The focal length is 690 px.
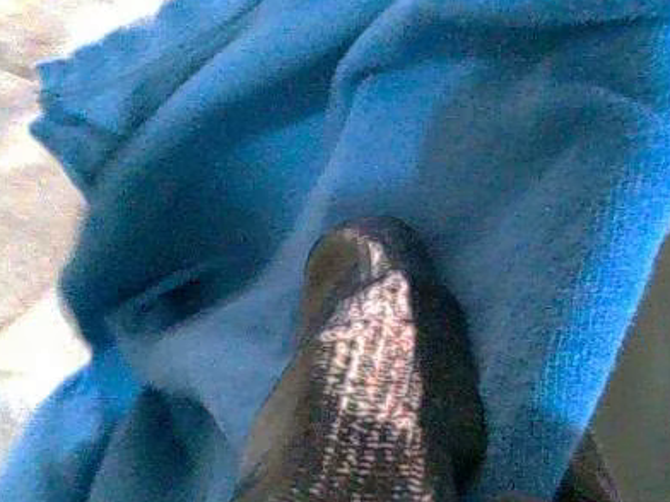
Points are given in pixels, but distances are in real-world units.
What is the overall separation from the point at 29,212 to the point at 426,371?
0.95 meters

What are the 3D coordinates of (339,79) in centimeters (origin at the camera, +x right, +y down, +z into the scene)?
(0.1, -2.7, 10.9)

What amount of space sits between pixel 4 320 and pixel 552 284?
861 millimetres

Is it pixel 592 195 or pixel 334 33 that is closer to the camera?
pixel 592 195

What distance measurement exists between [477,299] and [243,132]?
7.1cm

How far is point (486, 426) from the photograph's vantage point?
0.199 ft

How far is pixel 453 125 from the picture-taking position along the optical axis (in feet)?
0.30

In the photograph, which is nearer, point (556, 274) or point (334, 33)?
point (556, 274)

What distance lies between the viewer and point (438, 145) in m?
0.09

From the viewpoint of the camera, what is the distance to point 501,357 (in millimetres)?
64

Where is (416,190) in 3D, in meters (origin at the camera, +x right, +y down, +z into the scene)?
(0.011, -0.008, 0.094)

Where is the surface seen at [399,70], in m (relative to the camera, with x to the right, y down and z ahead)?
(0.009, -0.026, 0.099)

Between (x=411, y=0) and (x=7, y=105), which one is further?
(x=7, y=105)

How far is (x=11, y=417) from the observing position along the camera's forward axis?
749 millimetres

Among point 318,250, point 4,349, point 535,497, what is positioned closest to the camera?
point 535,497

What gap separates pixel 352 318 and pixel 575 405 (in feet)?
0.07

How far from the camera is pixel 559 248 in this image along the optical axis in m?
0.07

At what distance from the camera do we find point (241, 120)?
127mm

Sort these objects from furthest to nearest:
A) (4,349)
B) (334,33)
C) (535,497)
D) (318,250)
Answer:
1. (4,349)
2. (334,33)
3. (318,250)
4. (535,497)

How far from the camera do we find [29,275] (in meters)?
0.85

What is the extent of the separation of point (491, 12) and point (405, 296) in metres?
0.04

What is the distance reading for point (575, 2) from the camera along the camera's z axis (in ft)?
0.25
